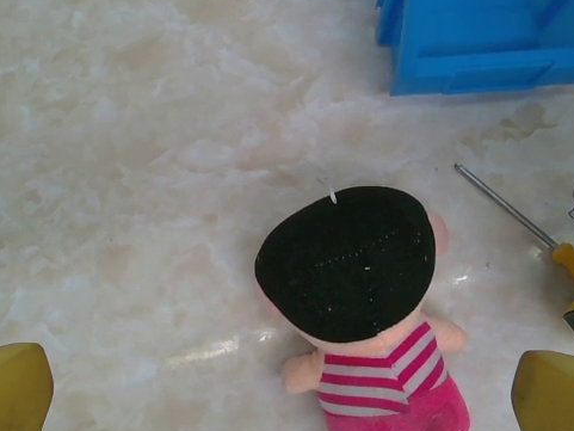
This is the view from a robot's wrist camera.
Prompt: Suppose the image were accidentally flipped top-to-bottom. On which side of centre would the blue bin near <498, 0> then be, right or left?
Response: Right

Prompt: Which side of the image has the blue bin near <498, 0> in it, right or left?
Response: Right

